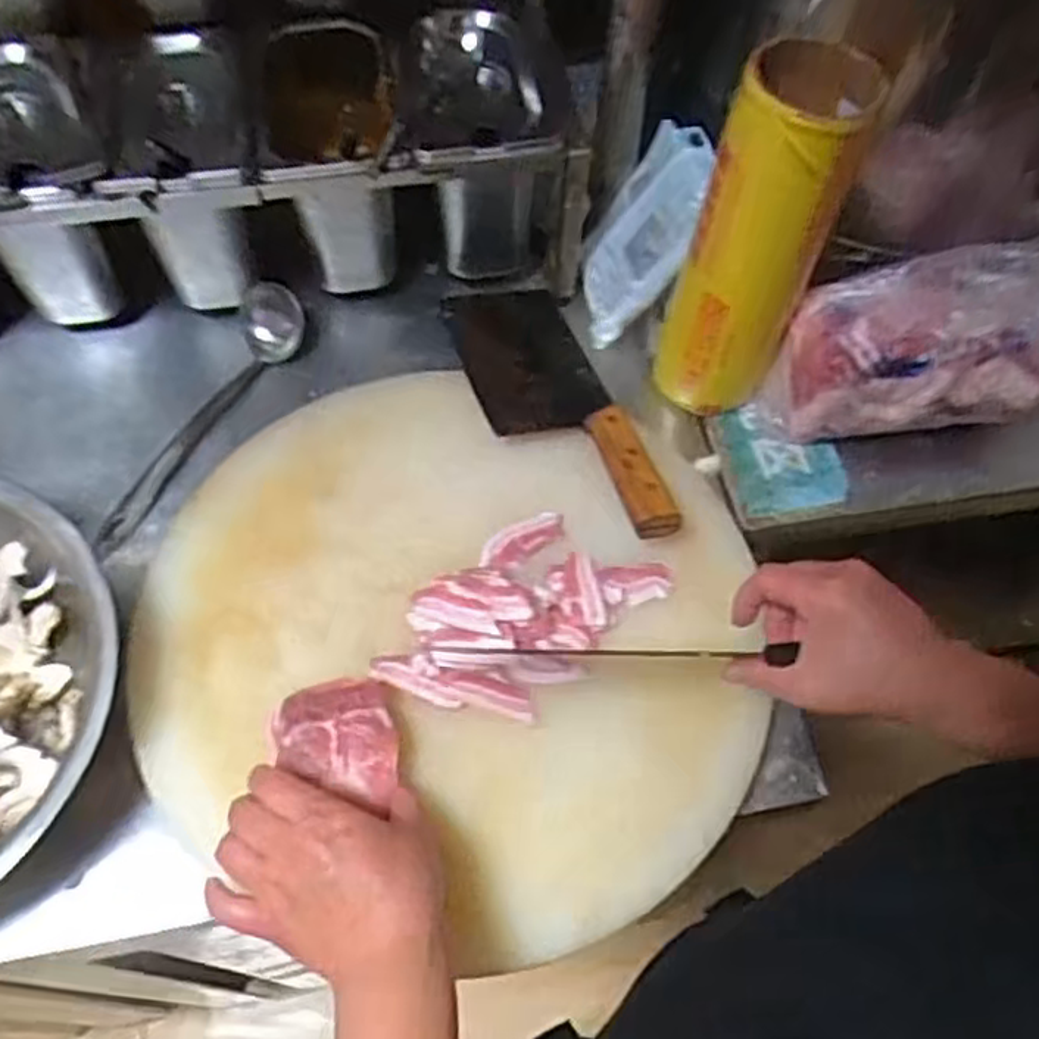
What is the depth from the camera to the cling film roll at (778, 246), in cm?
64.4
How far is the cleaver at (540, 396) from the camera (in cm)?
70.0
